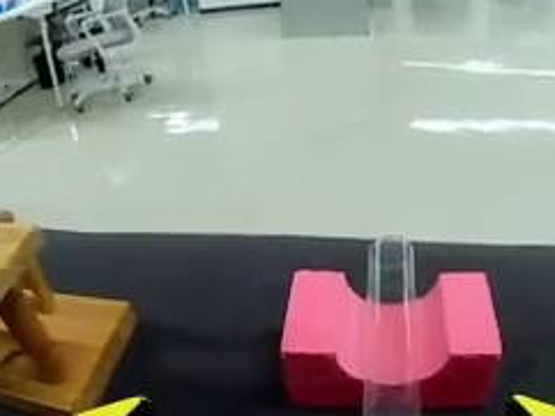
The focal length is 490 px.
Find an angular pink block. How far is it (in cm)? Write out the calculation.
Position in the image: (330, 348)
Edge pixels: (282, 340), (498, 340)
Size in the image = 498 - 282 = 216 px
True size ≈ 7.8 cm
Distance from the camera = focal length · true size / size in the image = 490 · 7.8 / 216 = 17.7 cm
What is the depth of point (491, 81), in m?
2.698
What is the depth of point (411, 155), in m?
2.018
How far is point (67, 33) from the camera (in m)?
2.752
